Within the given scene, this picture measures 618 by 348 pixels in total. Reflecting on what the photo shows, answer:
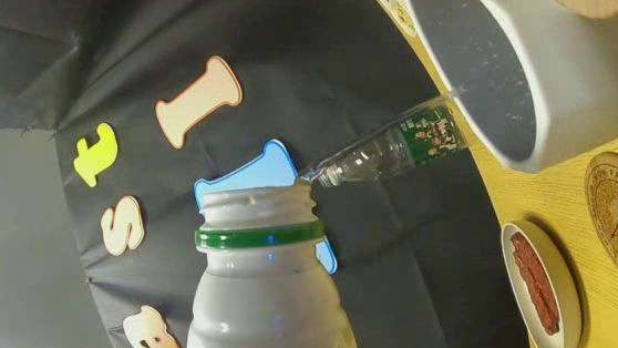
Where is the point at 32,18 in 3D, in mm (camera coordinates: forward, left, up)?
(671, 707, 523)

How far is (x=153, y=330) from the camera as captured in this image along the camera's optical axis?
3.235 feet

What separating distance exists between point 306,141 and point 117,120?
0.706 metres

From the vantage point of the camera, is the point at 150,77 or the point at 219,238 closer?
the point at 219,238

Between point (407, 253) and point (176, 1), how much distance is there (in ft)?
2.994

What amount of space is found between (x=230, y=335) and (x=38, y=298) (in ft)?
4.983

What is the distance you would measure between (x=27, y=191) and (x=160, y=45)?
928mm

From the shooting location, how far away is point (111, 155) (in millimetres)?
1092

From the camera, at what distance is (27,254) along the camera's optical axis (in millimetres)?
1106

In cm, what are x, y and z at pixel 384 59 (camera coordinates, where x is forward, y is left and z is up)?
(74.9, -16.6, 29.0)

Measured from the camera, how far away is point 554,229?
0.265 m

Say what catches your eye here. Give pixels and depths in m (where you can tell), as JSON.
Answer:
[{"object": "clear plastic bottle", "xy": [390, 147]}, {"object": "small white dish", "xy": [539, 289], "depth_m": 0.286}, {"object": "white cup", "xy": [563, 81]}]

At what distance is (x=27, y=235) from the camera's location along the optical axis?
1.136 m

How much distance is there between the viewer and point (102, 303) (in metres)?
1.117

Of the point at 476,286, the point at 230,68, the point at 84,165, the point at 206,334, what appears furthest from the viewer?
the point at 84,165

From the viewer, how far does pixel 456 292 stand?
630mm

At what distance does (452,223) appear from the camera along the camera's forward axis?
653 mm
